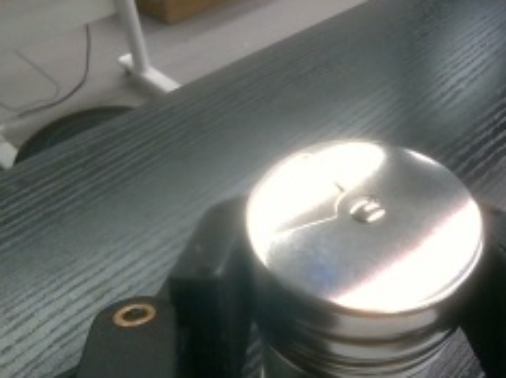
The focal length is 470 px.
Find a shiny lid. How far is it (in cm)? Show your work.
Location: (366, 227)
Edges: (247, 228), (481, 228)
Span in the image = 481 - 247 = 234 px
Actual span ≈ 3.3 cm
Depth = focal length × actual span / span in the image = 470 × 3.3 / 234 = 6.6 cm
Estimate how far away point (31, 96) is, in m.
1.755
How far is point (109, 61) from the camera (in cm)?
191.9
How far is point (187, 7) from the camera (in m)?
2.123
